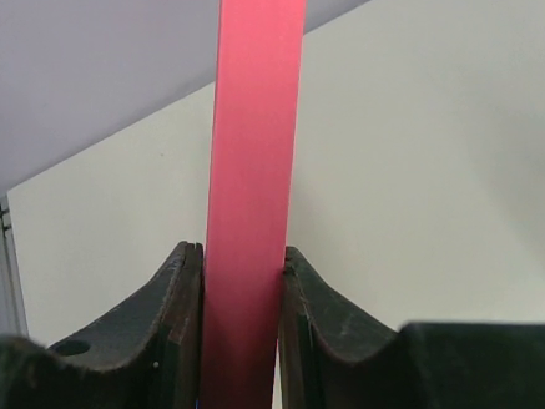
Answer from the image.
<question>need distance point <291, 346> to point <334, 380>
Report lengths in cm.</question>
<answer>~4.5 cm</answer>
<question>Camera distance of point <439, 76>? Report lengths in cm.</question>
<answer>Roughly 63.3 cm from the viewpoint.</answer>
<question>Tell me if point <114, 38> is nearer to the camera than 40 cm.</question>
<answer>no</answer>
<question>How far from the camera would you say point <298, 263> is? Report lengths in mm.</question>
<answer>Looks like 121 mm.</answer>
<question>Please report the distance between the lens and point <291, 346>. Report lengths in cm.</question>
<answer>I'd say 9.7 cm.</answer>
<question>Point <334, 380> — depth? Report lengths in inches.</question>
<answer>That's 2.1 in.</answer>
